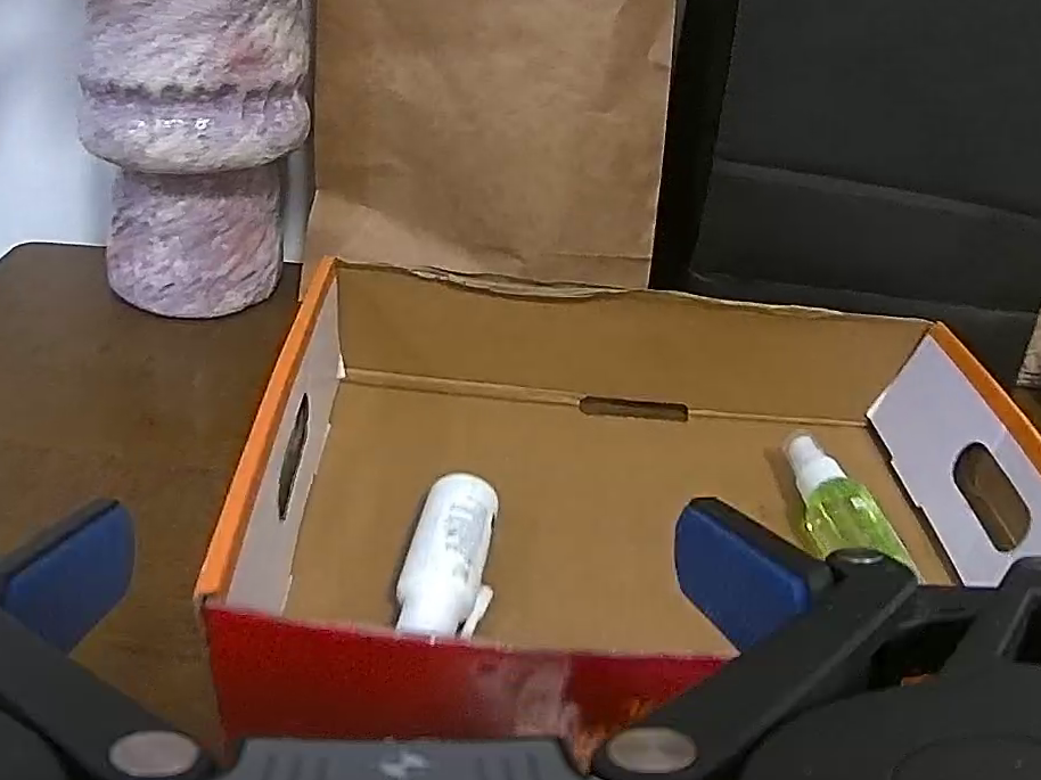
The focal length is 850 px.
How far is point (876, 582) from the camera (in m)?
0.09
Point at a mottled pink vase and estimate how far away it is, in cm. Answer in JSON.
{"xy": [198, 32], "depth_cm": 40.0}
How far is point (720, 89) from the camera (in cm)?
41.5
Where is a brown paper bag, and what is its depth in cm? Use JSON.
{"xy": [497, 11], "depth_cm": 44.7}
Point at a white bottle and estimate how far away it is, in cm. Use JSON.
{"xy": [445, 598], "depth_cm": 27.6}
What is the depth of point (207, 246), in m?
0.47
